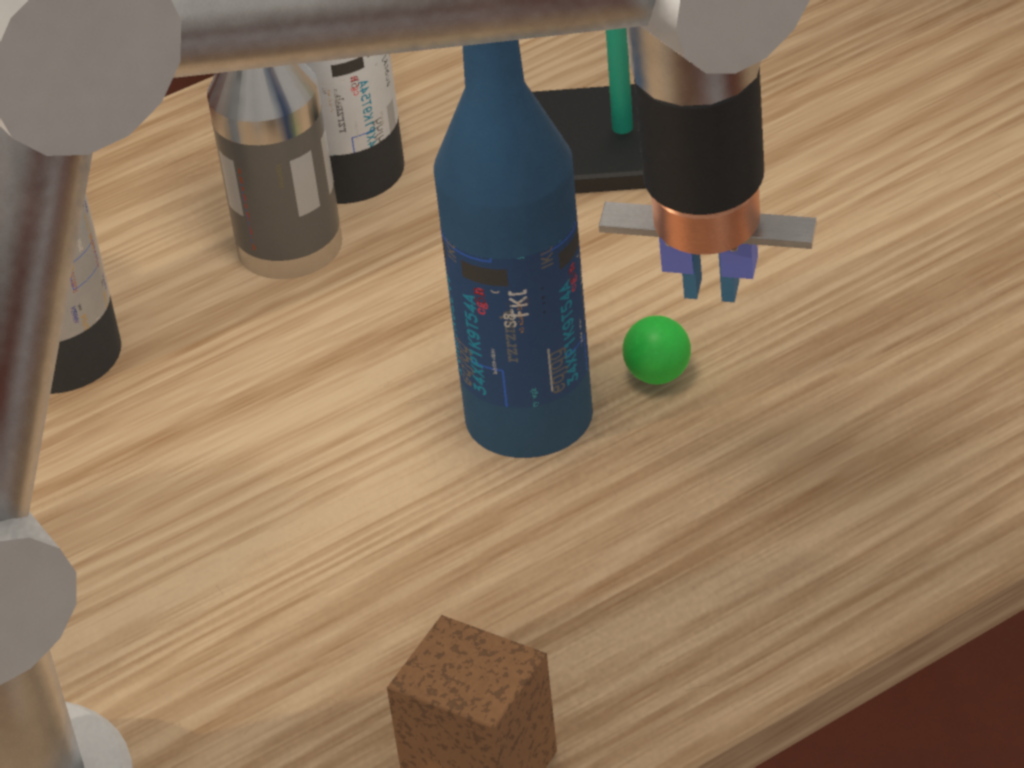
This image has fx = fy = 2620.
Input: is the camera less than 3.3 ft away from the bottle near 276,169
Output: Nope
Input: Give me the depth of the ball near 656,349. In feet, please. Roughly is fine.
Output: 5
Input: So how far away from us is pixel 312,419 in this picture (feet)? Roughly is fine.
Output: 5
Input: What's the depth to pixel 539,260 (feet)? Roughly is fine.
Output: 5
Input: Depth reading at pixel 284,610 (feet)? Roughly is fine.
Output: 5
